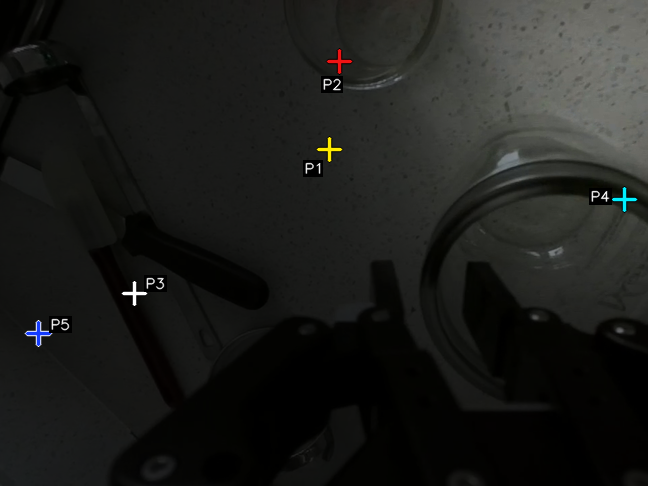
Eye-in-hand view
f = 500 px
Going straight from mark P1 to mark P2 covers 5.8 cm.
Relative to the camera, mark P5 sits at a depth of 50.5 cm.
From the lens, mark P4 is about 15.4 cm away.
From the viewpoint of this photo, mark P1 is 34.5 cm away.
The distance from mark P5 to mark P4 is 52.8 cm.
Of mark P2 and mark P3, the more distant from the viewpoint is mark P3.
